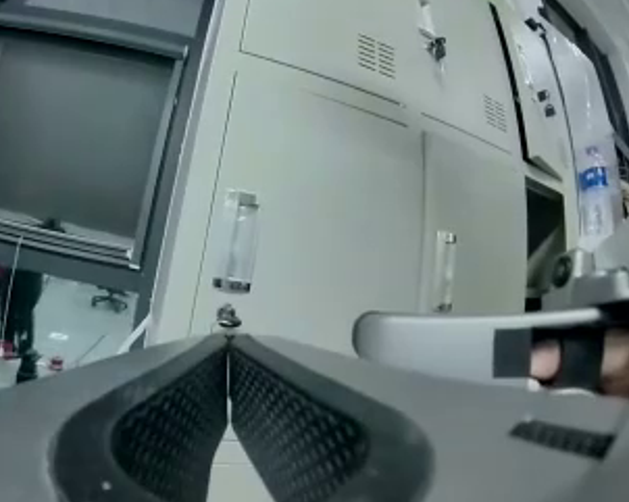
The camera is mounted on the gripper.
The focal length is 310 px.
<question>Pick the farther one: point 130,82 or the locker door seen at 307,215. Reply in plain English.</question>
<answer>Point 130,82 is deeper.</answer>
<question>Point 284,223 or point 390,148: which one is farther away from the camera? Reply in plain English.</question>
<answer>Probably point 390,148.</answer>
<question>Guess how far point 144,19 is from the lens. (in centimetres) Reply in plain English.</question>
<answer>Somewhere near 93.2 centimeters.</answer>
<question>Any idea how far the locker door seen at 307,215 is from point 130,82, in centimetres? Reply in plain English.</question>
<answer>Somewhere around 100.8 centimeters.</answer>
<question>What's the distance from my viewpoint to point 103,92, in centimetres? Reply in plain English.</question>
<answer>85.6 centimeters.</answer>
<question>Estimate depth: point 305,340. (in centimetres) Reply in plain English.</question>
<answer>Around 35.9 centimeters.</answer>
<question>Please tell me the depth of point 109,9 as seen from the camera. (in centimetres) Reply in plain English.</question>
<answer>Its depth is about 85.2 centimeters.</answer>
